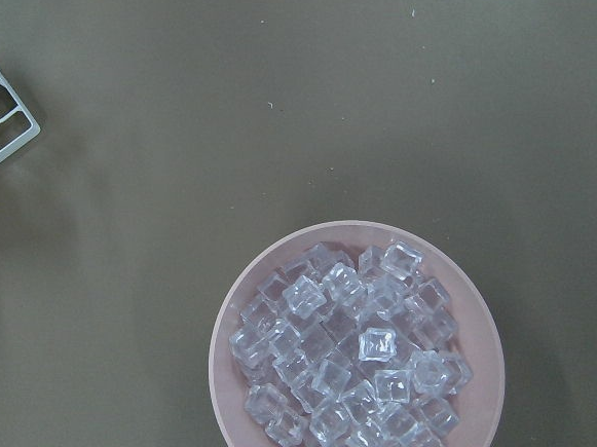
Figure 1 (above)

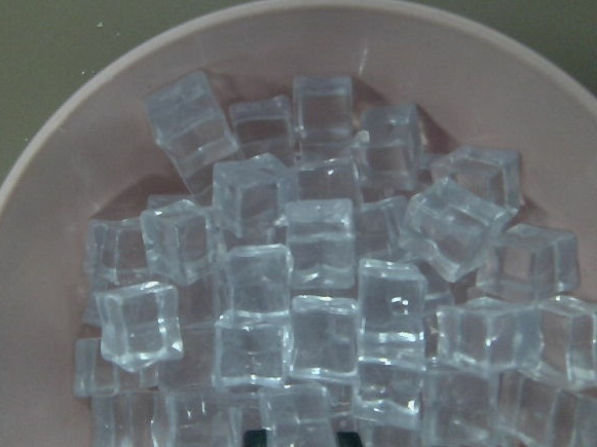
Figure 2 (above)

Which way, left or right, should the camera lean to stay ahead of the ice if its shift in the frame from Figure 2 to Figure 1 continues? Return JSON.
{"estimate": "right"}
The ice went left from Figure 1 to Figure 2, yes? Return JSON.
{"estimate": "yes"}
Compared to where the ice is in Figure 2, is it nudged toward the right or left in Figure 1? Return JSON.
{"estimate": "right"}
